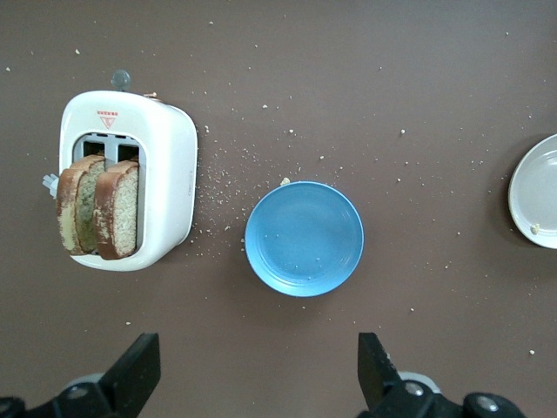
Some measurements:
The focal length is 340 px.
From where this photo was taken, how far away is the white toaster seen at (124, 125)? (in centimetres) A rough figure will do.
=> The white toaster seen at (124, 125) sits about 39 cm away.
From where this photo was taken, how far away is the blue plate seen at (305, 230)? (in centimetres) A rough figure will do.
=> The blue plate seen at (305, 230) sits about 57 cm away.
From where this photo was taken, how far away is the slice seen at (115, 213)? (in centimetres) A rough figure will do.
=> The slice seen at (115, 213) sits about 35 cm away.
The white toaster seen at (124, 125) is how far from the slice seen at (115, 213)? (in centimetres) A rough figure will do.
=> The distance is about 11 cm.
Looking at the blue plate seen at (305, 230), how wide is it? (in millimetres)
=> Just about 194 mm.
